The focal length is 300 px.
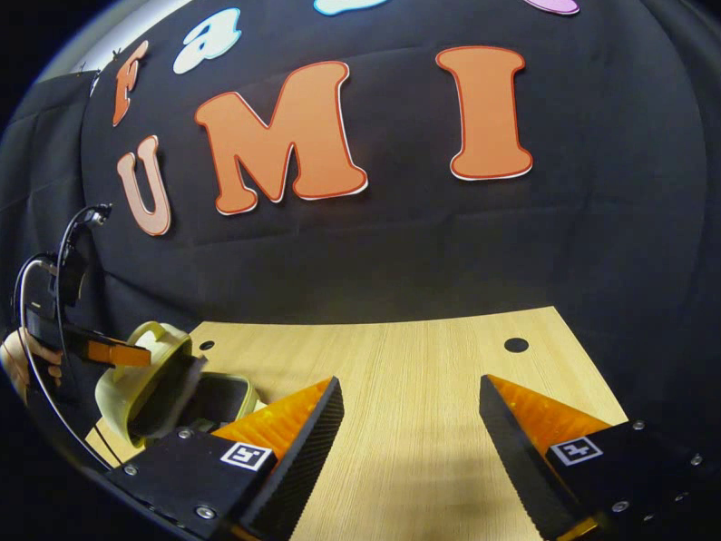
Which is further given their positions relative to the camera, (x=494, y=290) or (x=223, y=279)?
(x=223, y=279)

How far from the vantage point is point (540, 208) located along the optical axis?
1.519ft

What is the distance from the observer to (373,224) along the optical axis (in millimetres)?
551

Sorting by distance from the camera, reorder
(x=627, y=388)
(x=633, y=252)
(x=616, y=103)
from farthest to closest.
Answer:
1. (x=627, y=388)
2. (x=633, y=252)
3. (x=616, y=103)

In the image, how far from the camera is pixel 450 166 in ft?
1.520

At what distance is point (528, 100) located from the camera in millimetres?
364

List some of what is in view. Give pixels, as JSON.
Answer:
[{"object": "suitcase", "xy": [160, 382]}]

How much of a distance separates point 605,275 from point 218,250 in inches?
35.85

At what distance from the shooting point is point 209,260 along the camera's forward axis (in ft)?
2.220

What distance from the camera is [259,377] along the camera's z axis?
0.596 metres

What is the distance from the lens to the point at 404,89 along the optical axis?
1.325ft

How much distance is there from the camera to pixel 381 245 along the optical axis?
57.2cm

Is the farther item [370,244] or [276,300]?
[276,300]

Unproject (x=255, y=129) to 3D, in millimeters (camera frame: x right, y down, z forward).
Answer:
(-218, -307, 485)

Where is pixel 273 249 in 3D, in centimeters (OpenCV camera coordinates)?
(-19.3, -5.1, 62.2)

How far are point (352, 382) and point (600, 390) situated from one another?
46.3cm

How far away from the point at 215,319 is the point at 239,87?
69.9cm

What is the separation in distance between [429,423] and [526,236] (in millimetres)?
430
